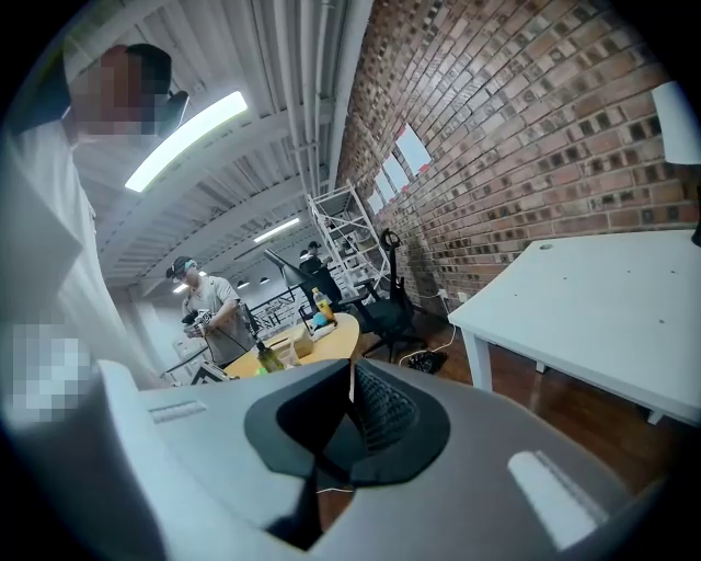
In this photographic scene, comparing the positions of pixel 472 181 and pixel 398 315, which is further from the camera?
pixel 398 315

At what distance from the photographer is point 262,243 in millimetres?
4093

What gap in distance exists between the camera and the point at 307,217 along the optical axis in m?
4.13

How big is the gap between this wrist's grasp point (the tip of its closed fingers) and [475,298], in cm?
50.1

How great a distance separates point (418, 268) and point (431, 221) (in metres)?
0.60

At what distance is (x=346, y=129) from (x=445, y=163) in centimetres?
139.3

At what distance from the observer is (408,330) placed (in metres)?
1.75

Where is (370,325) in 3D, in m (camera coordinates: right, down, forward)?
(0.158, 0.385, 1.309)

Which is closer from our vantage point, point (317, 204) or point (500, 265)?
point (500, 265)

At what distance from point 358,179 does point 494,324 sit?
7.006 ft

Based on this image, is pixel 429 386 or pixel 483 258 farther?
pixel 483 258

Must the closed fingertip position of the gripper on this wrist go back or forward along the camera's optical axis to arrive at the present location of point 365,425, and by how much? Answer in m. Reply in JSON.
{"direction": "back", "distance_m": 0.019}

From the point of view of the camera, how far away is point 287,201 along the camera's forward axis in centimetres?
331.8

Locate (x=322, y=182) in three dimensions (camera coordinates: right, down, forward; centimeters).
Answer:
(-62.7, -210.3, 328.7)

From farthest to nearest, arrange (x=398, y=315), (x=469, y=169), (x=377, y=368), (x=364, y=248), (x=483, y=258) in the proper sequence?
1. (x=364, y=248)
2. (x=398, y=315)
3. (x=483, y=258)
4. (x=469, y=169)
5. (x=377, y=368)

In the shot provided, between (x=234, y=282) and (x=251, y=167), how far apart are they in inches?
125.01

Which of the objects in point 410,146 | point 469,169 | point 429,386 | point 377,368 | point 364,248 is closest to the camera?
point 429,386

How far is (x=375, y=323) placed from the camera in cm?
131.3

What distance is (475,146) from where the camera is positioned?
543 mm

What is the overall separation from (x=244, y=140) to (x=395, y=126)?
1808 millimetres

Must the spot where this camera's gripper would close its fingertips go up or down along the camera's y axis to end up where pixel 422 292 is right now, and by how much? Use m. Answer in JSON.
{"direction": "down", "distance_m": 0.098}

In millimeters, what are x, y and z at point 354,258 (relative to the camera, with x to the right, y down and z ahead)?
(45, -305, 2419)

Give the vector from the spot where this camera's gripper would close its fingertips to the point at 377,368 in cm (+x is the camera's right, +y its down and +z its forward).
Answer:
(2.2, 0.0, -1.7)

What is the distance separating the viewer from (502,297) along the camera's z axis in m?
0.36

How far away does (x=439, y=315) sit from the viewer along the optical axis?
1.62 meters

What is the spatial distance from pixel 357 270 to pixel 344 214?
128.1cm

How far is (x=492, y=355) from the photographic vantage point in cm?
91.9
